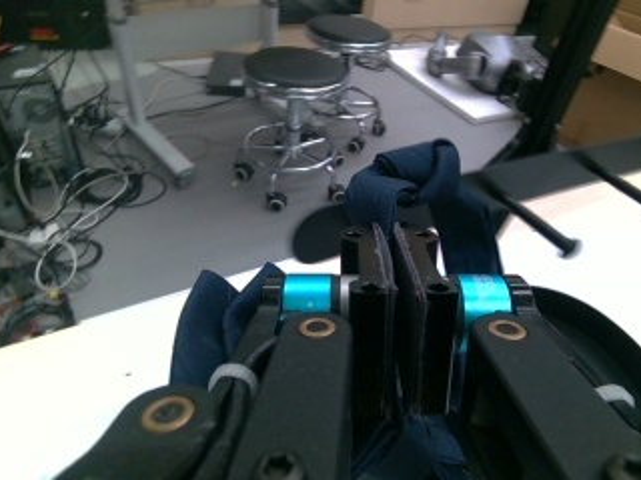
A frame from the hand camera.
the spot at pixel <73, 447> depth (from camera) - 0.263 meters
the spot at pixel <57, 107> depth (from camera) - 1.340 meters
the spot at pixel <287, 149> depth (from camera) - 1.565 meters
